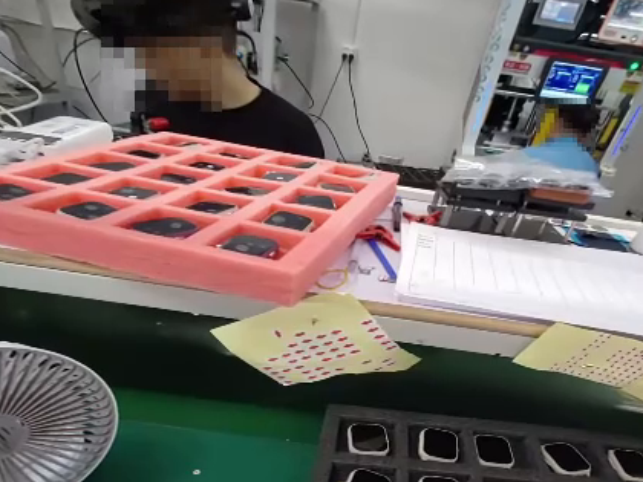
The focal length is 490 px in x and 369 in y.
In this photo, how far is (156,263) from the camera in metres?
0.372

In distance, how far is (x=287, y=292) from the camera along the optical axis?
13.80 inches

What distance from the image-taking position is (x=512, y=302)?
38.8 centimetres

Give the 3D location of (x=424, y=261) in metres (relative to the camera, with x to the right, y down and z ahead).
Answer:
(0.096, 0.024, 0.457)

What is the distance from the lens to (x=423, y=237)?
0.523 m

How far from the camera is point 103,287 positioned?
1.367 ft

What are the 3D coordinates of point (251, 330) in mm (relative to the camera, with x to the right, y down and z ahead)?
(-60, 100, 415)

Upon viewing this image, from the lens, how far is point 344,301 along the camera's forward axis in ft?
1.222

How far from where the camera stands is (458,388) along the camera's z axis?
768 mm

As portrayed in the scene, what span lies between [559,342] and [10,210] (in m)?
0.433

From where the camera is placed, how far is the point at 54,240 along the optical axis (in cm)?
39.0

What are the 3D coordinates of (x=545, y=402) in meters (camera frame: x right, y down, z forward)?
(0.403, 0.371, 0.783)

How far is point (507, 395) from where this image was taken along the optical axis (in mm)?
776
